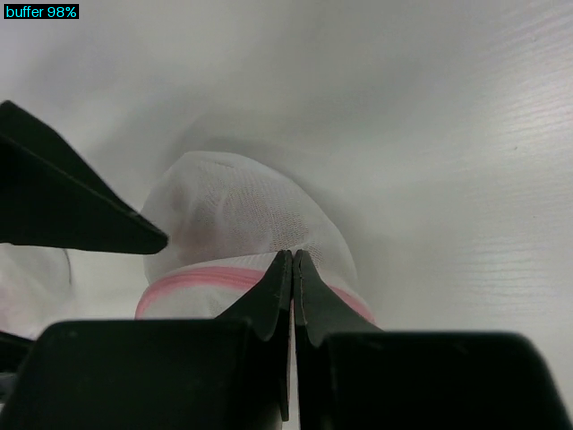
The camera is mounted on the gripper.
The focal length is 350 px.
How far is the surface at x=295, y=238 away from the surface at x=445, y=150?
9.8 cm
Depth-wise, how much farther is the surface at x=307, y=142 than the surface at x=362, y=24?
3.7 cm
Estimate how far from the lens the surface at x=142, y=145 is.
28.9 cm
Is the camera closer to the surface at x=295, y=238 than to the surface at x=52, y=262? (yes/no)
yes
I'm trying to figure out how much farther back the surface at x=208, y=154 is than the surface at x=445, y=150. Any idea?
5.1 cm
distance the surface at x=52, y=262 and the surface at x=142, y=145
21.0 cm
